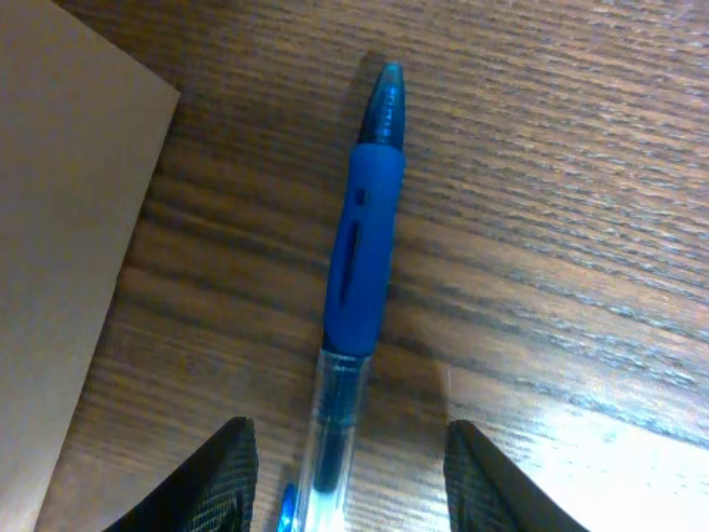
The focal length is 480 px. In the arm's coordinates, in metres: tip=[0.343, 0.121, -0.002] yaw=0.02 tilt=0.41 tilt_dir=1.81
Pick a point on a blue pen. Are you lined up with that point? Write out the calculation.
Blue pen: pixel (312, 512)
Going straight down, the gripper lands at: (352, 435)
Error right in the picture ~ -0.008 m
Error up in the picture ~ -0.018 m
Picture right, in the arm's axes = (cos(yaw), sin(yaw)) = (cos(0.02), sin(0.02)) = (1.000, 0.020)
Picture up, in the arm's axes = (-sin(yaw), cos(yaw)) = (-0.020, 1.000)
Move = error right * picture right + error up * picture up = -0.008 * (1.000, 0.020) + (-0.018) * (-0.020, 1.000) = (-0.008, -0.018) m
New position = tip + move = (0.343, 0.121) + (-0.008, -0.018) = (0.335, 0.103) m
Length of the move = sqrt((-0.008)**2 + (-0.018)**2) = 0.01970 m
Lined up (within 0.02 m)? 0.01970 < 0.02, so yes
